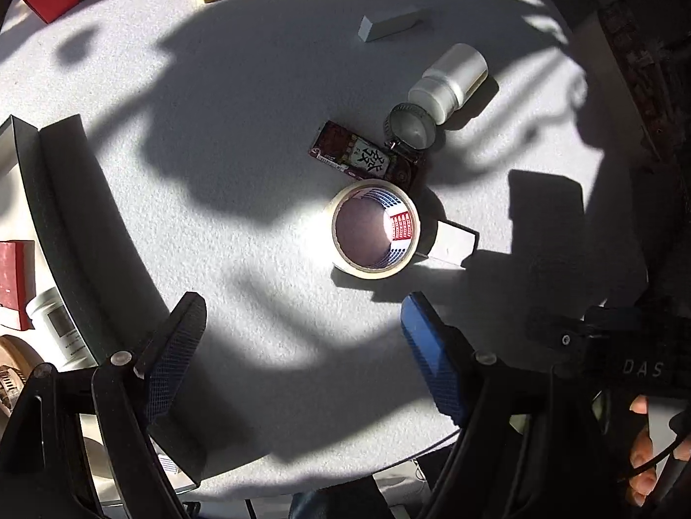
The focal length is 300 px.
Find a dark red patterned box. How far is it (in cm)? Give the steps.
Pixel: (367, 157)
Endpoints: (315, 138), (415, 177)
Apparent size = √((415 − 315)² + (177 − 138)²) = 107 px
Actual size ≈ 6.5 cm
Distance from the camera = focal length × actual size ÷ apparent size = 300 × 6.5 ÷ 107 = 18.2 cm
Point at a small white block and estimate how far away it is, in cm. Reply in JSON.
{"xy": [452, 243], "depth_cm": 18.1}
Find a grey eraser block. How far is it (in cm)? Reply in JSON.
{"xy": [386, 21], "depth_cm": 17.5}
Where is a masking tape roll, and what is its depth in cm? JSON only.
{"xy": [375, 230], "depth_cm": 18.0}
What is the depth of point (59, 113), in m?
0.169
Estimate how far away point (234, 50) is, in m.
0.185
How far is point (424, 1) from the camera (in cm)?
20.5
